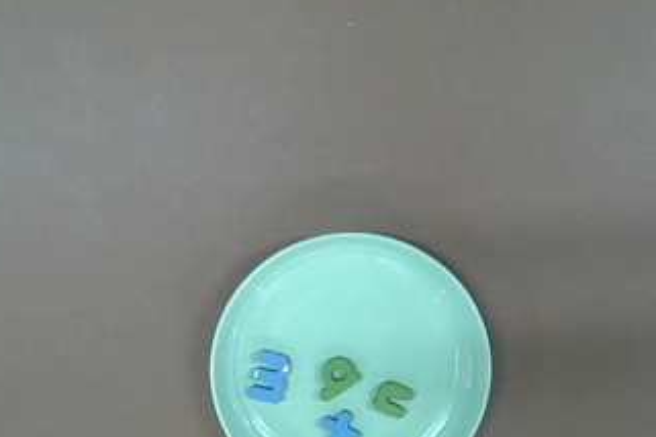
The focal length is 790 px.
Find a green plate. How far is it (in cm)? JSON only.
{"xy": [444, 315], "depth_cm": 57.9}
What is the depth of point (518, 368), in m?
0.59
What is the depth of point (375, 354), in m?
0.58
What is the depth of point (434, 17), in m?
0.56
